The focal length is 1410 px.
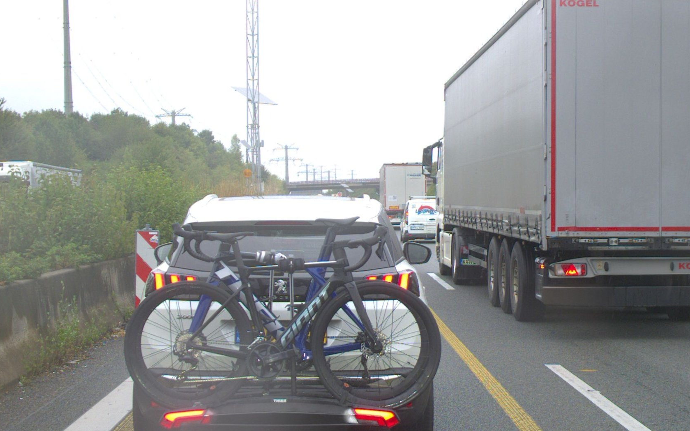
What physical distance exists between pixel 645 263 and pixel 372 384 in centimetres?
1173

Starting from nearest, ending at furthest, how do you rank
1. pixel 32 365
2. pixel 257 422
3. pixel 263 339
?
pixel 257 422
pixel 263 339
pixel 32 365

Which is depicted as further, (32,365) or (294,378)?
(32,365)

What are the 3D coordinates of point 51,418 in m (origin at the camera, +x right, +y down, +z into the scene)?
(-2.09, 1.44, 10.04)

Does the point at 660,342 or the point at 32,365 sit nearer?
the point at 32,365

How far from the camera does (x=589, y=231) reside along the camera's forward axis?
15.1 metres

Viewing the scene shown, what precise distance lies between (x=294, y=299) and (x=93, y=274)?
8.25m

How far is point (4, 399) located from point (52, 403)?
36cm

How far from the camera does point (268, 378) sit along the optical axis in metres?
7.26

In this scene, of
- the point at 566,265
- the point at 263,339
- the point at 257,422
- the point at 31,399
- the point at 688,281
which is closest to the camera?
the point at 257,422

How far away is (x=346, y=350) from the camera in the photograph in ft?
25.6

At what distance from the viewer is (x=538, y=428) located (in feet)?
31.5

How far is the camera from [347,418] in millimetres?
7189

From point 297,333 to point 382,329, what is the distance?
3.36ft

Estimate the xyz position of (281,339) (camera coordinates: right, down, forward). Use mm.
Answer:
(-337, 647, 7420)

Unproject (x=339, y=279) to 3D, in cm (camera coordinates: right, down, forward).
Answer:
(-3, 33, 724)

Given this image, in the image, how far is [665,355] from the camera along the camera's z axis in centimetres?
1433

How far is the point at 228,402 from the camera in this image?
7179mm

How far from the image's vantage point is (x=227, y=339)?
309 inches

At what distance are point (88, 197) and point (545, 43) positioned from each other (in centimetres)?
595

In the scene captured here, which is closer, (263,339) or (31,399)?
(263,339)

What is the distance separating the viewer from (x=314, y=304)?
7.67m

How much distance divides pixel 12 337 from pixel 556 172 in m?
6.37
